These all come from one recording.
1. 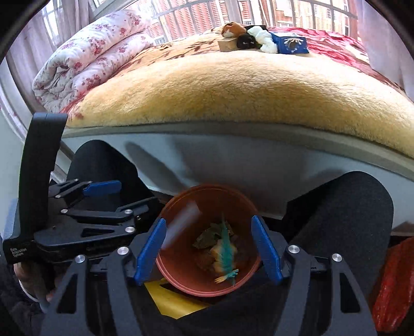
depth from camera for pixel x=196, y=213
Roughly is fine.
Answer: approx. 17in
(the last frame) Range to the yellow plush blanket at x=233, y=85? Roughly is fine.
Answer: approx. 5in
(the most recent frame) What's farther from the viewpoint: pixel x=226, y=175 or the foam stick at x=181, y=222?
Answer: the foam stick at x=181, y=222
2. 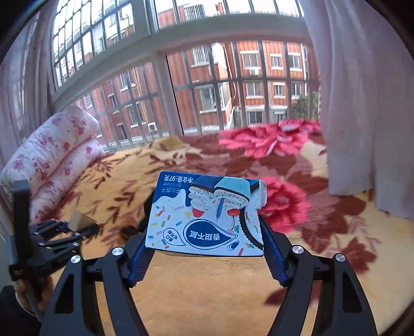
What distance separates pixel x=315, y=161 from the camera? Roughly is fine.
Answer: approx. 15in
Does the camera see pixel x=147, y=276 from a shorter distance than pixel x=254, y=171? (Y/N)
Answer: Y
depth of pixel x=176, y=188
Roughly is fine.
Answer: approx. 4in
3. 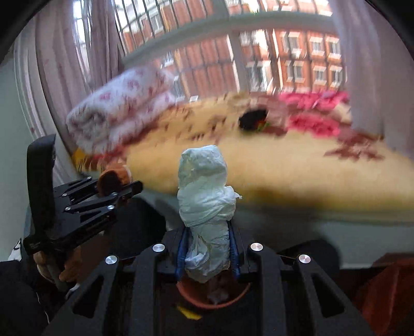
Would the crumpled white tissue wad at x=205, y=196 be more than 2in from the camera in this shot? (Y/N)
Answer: Y
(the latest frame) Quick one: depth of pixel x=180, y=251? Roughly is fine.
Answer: approx. 3in
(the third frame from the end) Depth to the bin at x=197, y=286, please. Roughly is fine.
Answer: approx. 11in
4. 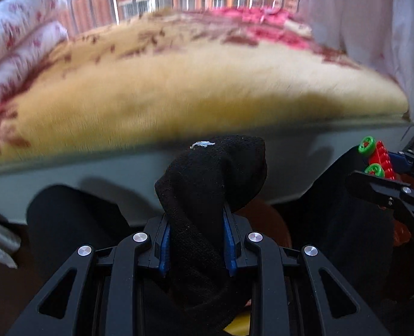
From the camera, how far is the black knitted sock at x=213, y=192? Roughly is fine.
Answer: approx. 4in
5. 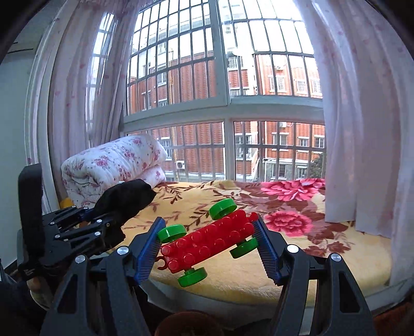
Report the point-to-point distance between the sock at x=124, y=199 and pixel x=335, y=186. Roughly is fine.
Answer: approx. 28in
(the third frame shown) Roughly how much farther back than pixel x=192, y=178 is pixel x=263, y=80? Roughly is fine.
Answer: approx. 26in
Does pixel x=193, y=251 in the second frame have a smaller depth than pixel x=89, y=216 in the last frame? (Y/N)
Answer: Y
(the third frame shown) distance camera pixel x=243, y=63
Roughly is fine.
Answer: approx. 26in
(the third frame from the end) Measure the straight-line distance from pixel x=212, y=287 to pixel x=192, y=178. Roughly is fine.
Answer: approx. 22in
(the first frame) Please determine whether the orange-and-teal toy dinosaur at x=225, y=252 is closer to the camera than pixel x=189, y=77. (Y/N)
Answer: N
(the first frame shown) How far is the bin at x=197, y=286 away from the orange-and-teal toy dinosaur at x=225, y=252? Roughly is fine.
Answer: approx. 6in
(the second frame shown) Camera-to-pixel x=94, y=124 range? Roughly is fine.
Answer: approx. 24in
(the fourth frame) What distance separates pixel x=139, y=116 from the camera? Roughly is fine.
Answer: approx. 7in
